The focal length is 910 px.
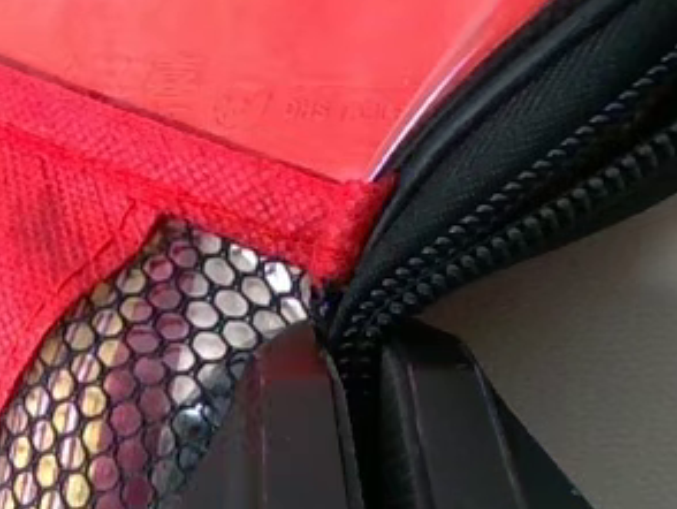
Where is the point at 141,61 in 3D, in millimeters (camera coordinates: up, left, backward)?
(25, 25, -115)

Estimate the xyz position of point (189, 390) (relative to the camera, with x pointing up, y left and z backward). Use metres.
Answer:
(-0.015, 0.016, -0.100)

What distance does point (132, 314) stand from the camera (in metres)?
0.106

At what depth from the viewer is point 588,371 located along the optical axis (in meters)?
0.107

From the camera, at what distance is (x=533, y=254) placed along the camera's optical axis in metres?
0.086

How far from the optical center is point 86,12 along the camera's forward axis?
121 mm

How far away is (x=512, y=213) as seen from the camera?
3.22 inches

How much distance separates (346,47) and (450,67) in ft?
0.057

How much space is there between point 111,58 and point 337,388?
0.061 metres

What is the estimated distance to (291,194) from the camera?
0.312 ft

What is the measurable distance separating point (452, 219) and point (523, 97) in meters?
0.012

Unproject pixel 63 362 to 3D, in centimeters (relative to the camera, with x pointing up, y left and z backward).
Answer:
(-1.3, 3.4, -11.0)

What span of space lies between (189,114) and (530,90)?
1.78 inches

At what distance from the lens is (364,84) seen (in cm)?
9.9

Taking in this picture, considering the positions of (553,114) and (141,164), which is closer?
(553,114)

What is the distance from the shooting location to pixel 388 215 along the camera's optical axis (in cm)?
8.6

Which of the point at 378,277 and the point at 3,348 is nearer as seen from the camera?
the point at 378,277

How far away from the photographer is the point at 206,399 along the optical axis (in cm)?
9.8

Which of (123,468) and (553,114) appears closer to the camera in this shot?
(553,114)
